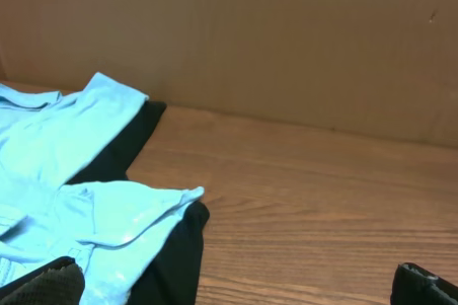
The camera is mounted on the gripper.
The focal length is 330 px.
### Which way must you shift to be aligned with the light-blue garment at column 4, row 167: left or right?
left

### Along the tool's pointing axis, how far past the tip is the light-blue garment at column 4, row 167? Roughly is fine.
25 centimeters

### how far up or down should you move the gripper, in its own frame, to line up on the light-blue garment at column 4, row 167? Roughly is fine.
down: 10 centimeters

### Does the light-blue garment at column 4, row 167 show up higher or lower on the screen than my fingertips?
higher

